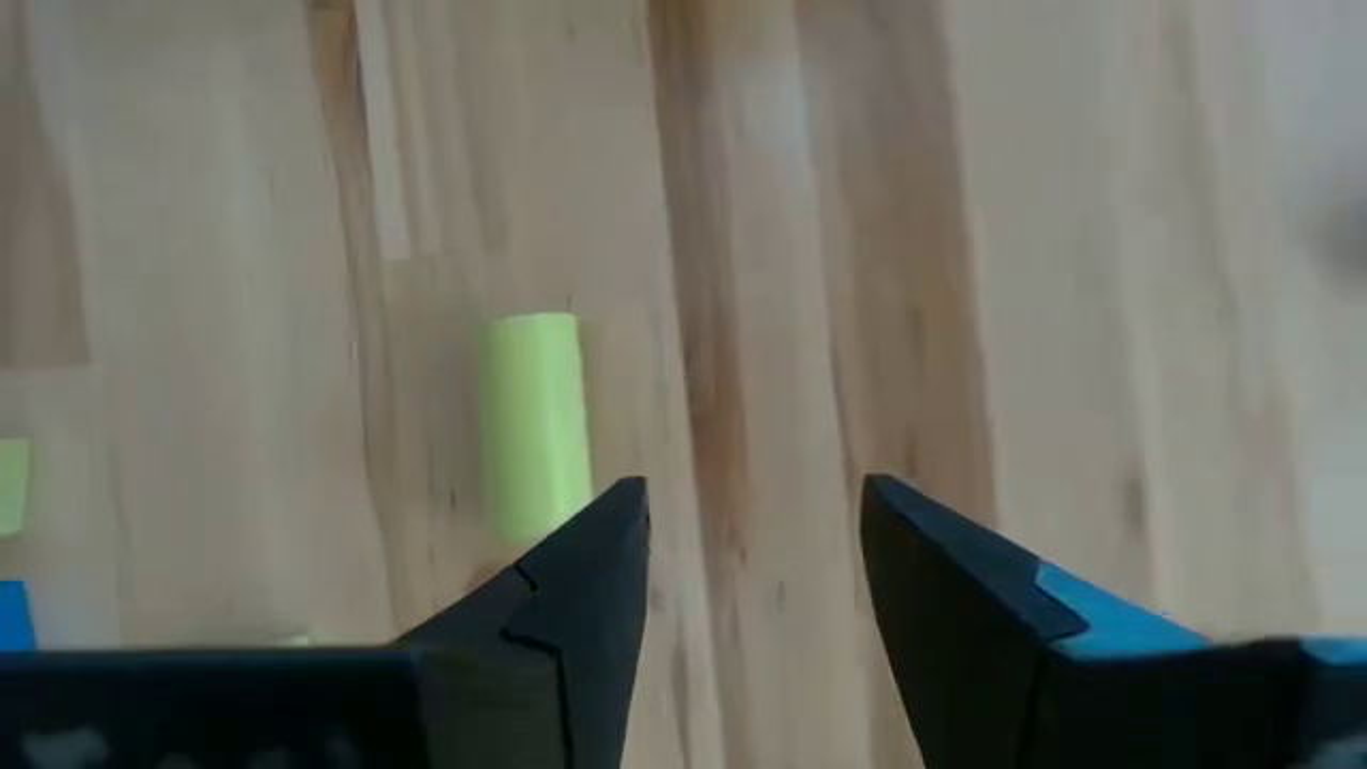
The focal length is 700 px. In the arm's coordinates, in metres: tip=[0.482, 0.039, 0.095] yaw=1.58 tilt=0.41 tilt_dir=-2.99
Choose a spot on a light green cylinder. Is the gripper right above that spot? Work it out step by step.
Light green cylinder: pixel (535, 424)
Going straight down, the gripper lands at: (754, 461)
Error right in the picture ≈ -0.058 m
Error up in the picture ≈ 0.011 m
Picture right, in the arm's axes = (cos(yaw), sin(yaw)) = (cos(1.58), sin(1.58)) = (-0.009, 1.000)
Picture up, in the arm's axes = (-sin(yaw), cos(yaw)) = (-1.000, -0.009)
Move = error right · picture right + error up · picture up = -0.058 · (-0.009, 1.000) + 0.011 · (-1.000, -0.009) = (-0.010, -0.058) m
New position = tip + move = (0.482, 0.039) + (-0.010, -0.058) = (0.472, -0.019) m
Distance to move = √((-0.010)² + (-0.058)²) = 0.059 m
Lined up (within 0.02 m)? 0.059 ≥ 0.02, so no
